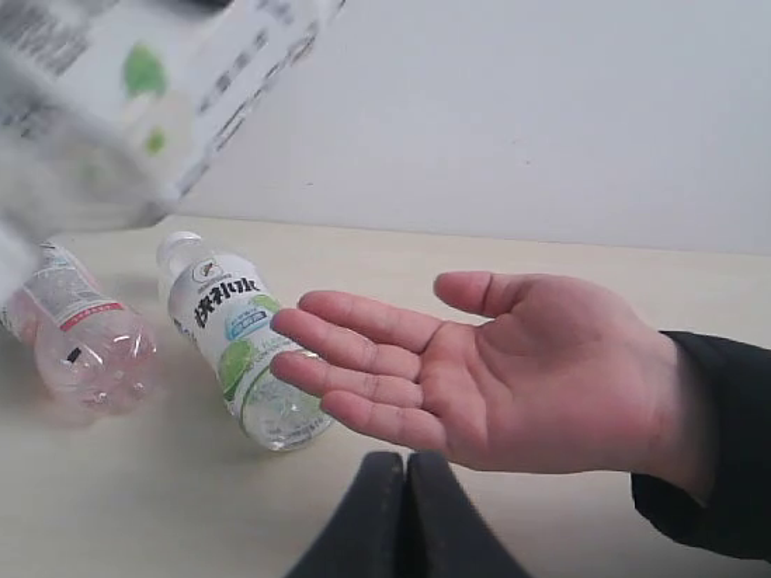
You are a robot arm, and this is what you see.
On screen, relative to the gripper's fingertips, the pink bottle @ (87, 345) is higher.
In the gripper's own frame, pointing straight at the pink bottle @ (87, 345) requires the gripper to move down.
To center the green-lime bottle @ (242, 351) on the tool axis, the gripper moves 0.086 m to the left and 0.086 m down.
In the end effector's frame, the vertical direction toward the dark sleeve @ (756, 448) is down.
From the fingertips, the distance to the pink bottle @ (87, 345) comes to 0.319 m.
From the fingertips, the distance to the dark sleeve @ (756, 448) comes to 0.167 m.
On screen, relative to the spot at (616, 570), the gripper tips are higher.
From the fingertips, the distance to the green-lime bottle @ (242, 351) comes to 0.283 m.
